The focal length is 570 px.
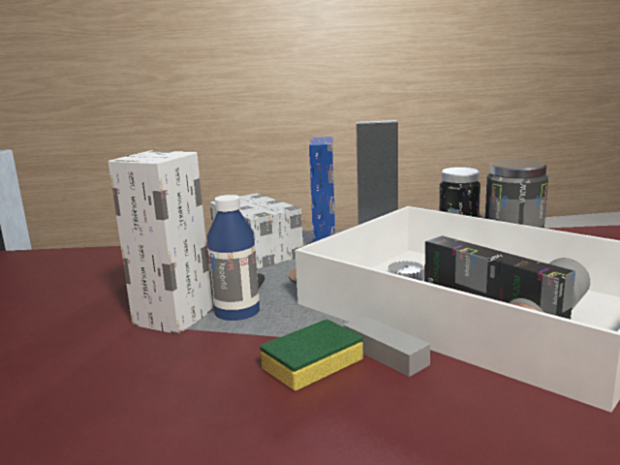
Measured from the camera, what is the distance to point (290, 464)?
453 millimetres

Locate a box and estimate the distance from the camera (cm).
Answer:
[162, 238], 64.4 cm

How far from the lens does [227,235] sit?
67.8 cm

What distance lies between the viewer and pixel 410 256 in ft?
2.934

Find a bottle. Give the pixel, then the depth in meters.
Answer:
(232, 262), 0.685 meters

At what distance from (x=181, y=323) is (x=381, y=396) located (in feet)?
0.877

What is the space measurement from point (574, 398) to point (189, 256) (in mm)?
438

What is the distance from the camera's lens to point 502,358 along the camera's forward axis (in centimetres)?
56.0

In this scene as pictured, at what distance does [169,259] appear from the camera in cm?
64.8

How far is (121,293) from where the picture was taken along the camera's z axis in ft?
2.657

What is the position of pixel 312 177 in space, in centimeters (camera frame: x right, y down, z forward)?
(0.4, -8.7, 90.5)

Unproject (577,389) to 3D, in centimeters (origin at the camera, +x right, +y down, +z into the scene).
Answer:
(24.3, 14.3, 51.5)

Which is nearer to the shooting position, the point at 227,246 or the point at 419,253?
the point at 227,246

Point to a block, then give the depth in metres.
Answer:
(391,346), 0.578 metres

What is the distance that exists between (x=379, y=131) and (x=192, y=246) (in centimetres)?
151.3

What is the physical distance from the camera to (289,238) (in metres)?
0.899

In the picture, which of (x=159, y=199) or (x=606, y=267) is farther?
(x=606, y=267)

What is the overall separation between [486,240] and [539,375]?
0.313 meters

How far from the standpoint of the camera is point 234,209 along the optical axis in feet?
2.242

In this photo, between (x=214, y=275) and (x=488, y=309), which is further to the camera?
(x=214, y=275)
